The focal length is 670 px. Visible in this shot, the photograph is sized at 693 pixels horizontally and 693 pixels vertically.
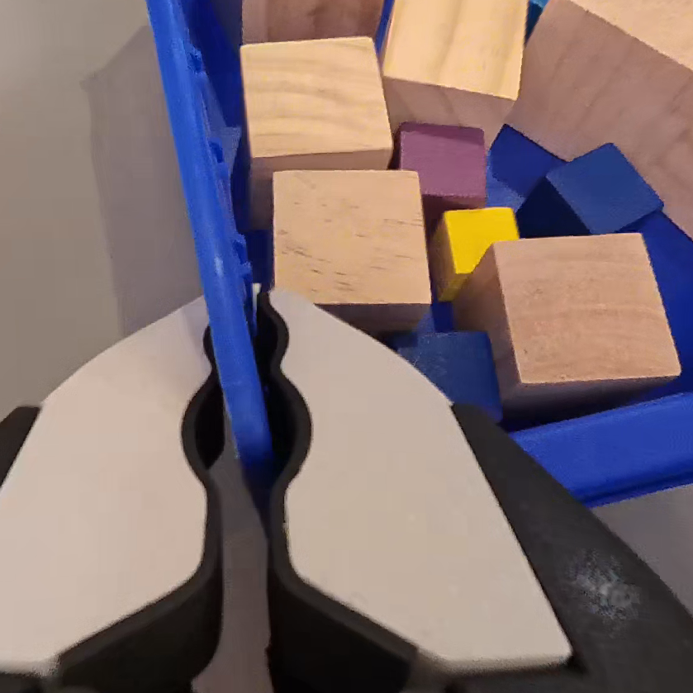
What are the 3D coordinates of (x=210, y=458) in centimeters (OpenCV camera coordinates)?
(-2.3, 1.8, 10.3)

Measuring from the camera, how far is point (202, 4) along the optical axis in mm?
242

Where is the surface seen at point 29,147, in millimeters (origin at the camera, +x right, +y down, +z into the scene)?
(-139, -86, 268)

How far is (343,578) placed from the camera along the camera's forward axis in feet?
0.233

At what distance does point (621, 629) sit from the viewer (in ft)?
0.231

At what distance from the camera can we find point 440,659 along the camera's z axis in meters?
0.065

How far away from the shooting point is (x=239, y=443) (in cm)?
10.2

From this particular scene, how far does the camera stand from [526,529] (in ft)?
0.262

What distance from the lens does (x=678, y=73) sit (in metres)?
0.189

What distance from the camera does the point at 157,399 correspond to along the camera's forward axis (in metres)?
0.093

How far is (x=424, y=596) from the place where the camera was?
0.070 meters
